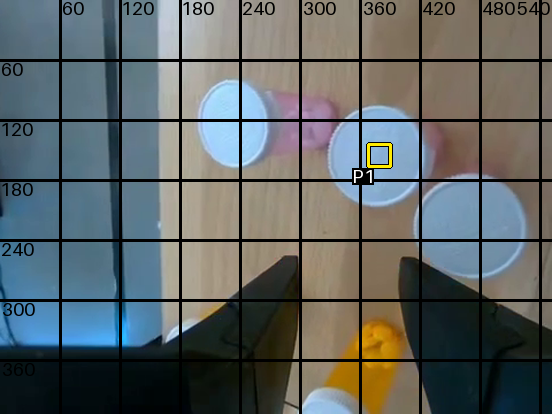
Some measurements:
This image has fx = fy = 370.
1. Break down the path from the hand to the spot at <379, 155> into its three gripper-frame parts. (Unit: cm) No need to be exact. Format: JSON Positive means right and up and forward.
{"right_cm": 0, "up_cm": 4, "forward_cm": 0}
